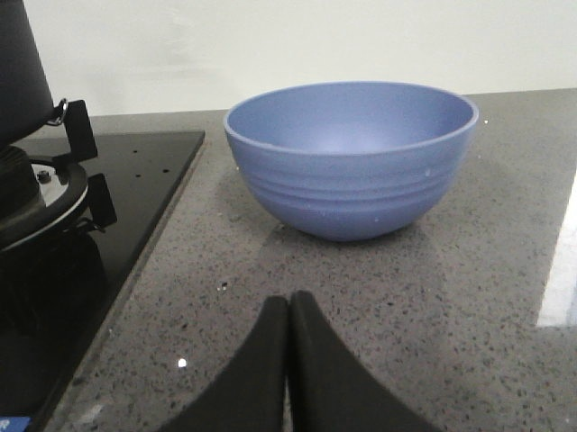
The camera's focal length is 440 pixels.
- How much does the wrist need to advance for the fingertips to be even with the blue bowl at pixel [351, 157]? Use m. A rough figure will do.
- 0.10 metres
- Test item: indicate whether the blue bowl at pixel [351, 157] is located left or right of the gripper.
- right
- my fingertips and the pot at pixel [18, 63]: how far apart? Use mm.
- 261 millimetres
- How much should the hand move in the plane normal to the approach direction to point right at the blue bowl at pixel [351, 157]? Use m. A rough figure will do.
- right 0.03 metres / up 0.02 metres
